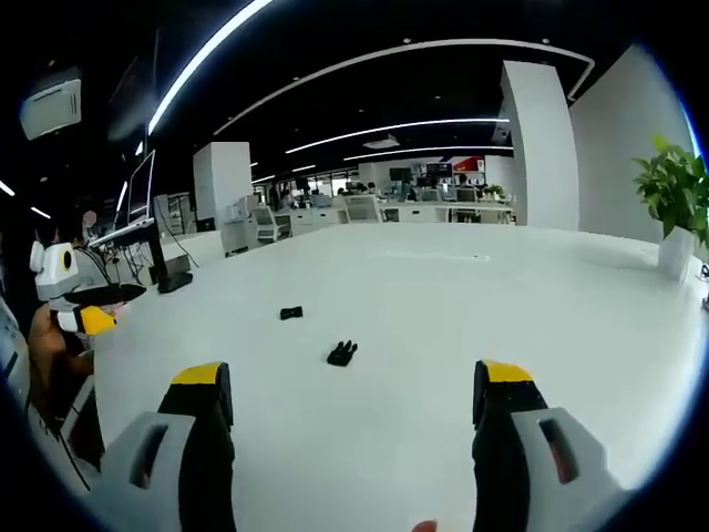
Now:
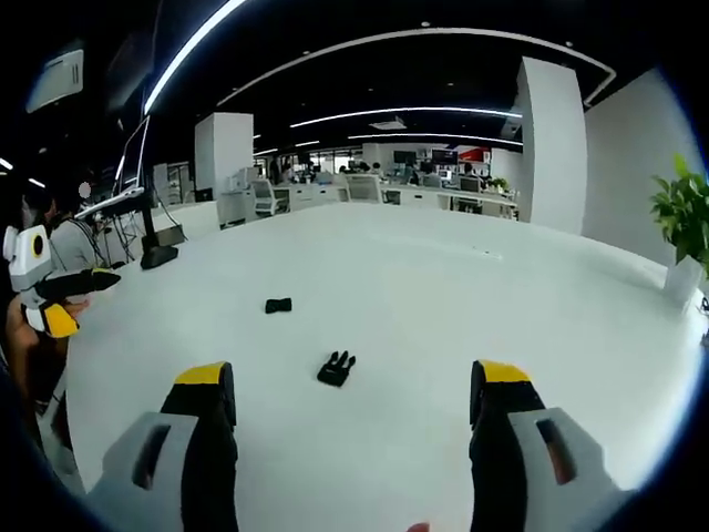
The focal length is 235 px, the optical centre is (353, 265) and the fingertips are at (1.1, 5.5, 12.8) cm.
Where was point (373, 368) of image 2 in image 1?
[377, 372]
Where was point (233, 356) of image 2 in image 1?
[239, 362]
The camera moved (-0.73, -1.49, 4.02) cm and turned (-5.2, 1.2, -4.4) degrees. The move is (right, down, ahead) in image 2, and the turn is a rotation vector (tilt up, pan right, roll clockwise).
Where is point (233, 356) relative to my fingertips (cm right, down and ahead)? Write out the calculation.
In image 1: (239, 362)
Lens distortion: too large to triangulate
Depth by eye ~ 17.5 cm
Right of the camera ~ -10.5 cm
Down from the camera ~ 7.9 cm
From the fingertips = (right, down, depth) - fingertips = (-10.5, 7.9, 17.5) - (1.1, 5.5, 12.8) = (-11.6, 2.4, 4.7) cm
Would the fingertips close on that exact spot? no
